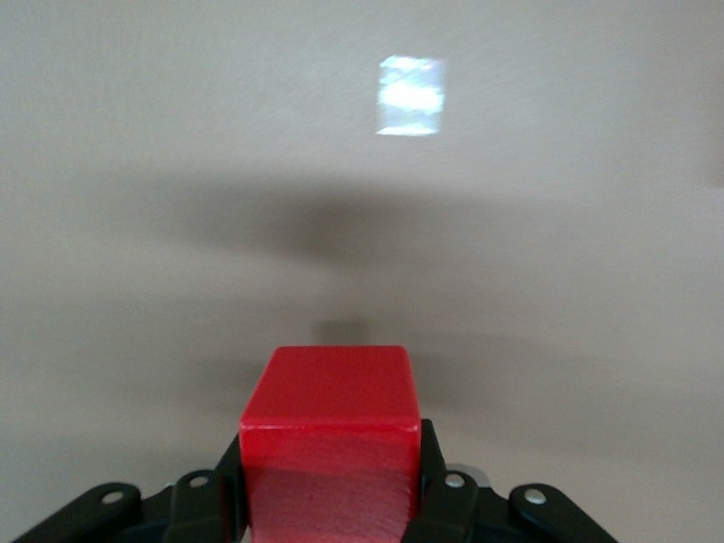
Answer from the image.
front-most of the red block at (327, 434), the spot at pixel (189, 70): red block at (327, 434)
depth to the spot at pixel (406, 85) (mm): 191
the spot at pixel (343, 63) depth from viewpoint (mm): 188
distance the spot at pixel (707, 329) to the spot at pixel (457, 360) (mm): 129
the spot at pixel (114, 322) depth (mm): 219
